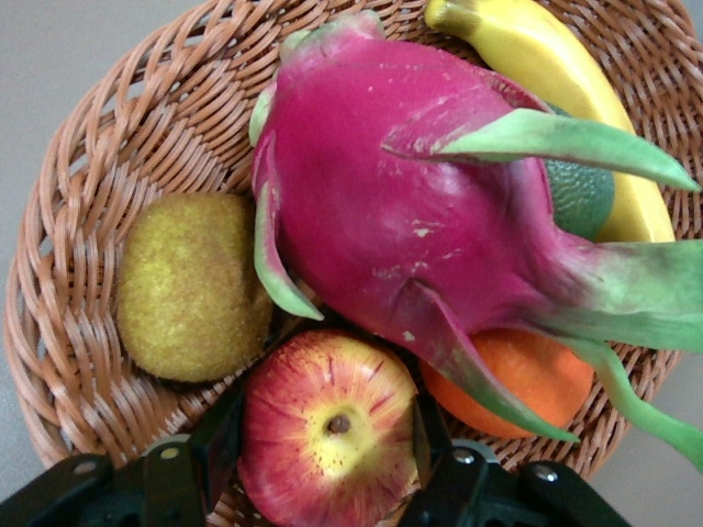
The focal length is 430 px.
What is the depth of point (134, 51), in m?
0.137
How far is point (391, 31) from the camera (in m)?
0.209
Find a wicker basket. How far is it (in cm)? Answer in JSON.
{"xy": [159, 129], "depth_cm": 14.9}
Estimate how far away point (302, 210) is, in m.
0.129
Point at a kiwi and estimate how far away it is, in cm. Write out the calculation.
Pixel: (193, 302)
Endpoints: (194, 194), (194, 381)
Size in pixels = 381 - 194 = 187 px
Physical size ≈ 6.3 cm
Distance from the camera = focal length × physical size / size in pixels = 430 × 6.3 / 187 = 14.5 cm
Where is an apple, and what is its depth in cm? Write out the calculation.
Pixel: (325, 458)
Endpoints: (242, 428), (412, 428)
Size in pixels = 412 - 242 = 170 px
Physical size ≈ 5.7 cm
Distance from the camera = focal length × physical size / size in pixels = 430 × 5.7 / 170 = 14.4 cm
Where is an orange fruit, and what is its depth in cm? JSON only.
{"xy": [535, 367], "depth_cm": 16.2}
